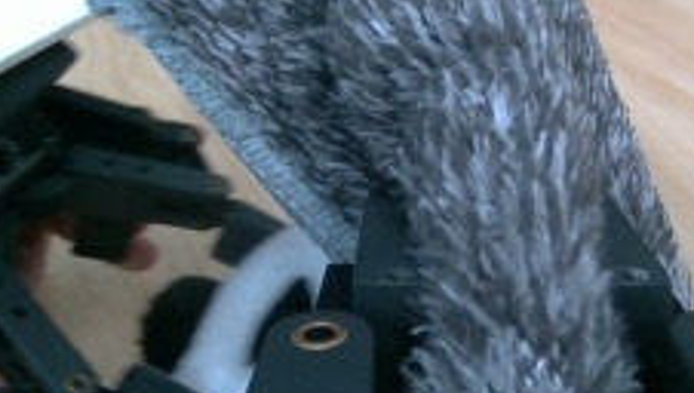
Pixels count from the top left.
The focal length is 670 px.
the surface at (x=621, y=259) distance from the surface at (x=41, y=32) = 14 cm.
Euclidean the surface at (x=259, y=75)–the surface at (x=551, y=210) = 6 cm.
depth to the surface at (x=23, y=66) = 17 cm.
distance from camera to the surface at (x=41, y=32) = 16 cm.
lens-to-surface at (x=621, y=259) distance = 8 cm.
